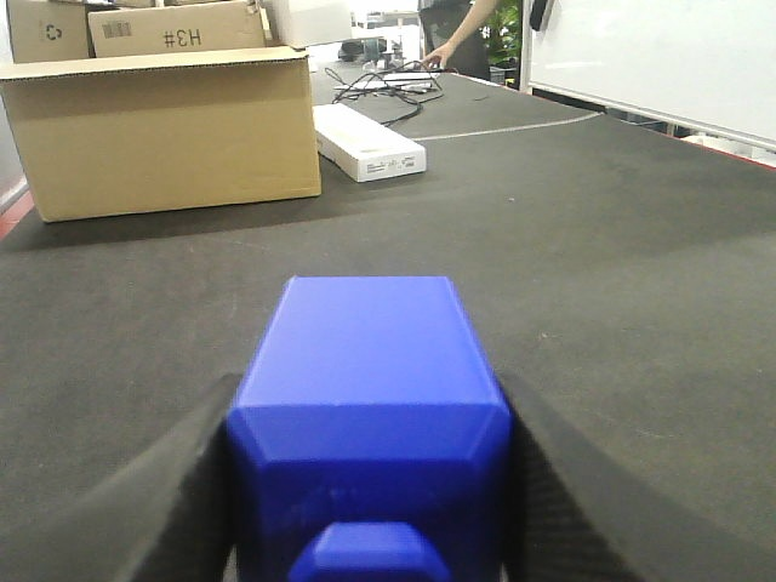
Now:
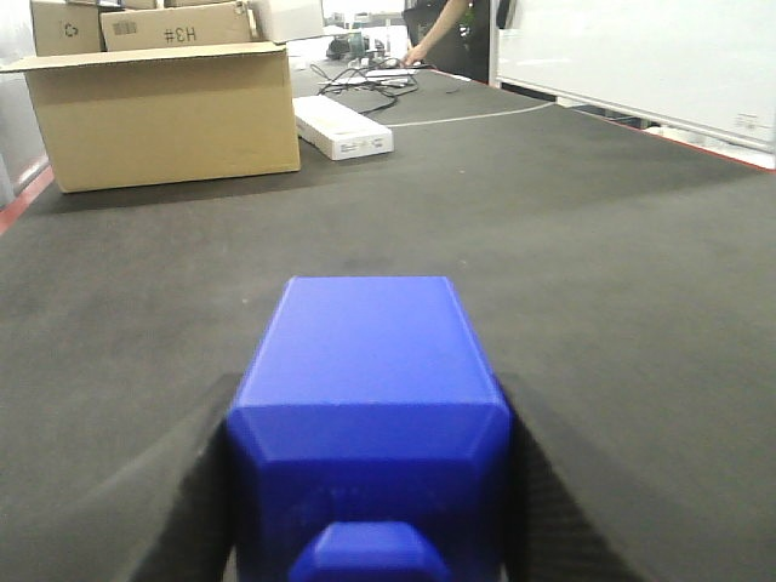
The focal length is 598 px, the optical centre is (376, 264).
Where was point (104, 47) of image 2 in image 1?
[93, 53]
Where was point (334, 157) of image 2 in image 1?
[358, 178]
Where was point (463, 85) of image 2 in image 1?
[493, 91]
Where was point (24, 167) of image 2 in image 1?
[3, 190]
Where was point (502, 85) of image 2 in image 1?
[534, 91]
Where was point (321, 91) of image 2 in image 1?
[337, 97]
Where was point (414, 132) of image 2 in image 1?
[445, 147]
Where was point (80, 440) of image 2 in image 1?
out of view
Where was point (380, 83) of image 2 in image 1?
[400, 88]
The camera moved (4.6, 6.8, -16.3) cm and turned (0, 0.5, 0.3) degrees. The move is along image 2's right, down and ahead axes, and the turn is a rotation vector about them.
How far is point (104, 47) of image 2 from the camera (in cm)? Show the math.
Same point in image 1: (93, 53)
Lens distortion: small
Without the rotation = (93, 53) rotated by (0, -0.5, -0.3) degrees = (85, 54)
Shift in x = 85 − 104 = -19 px
Pixels from centre = 85 − 376 = -291 px
Depth = (focal length × move right − pixels from centre × move ahead) / shift = (598 × 4.6 − (-291) × (-16.3)) / (-19) = (2750.8 − 4743.3) / (-19) = -1992.5 / (-19) = 104.9 cm
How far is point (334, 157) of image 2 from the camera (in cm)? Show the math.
Same point in image 1: (358, 178)
Lens distortion: small
Without the rotation = (358, 178) rotated by (0, -0.5, -0.3) degrees = (352, 178)
Shift in y = 178 − 157 = 21 px
Pixels from centre = 178 − 264 = -86 px
Depth = (focal length × move down − pixels from centre × move ahead) / shift = (598 × 6.8 − (-86) × (-16.3)) / 21 = (4066.4 − 1401.8) / 21 = 2664.6 / 21 = 126.9 cm
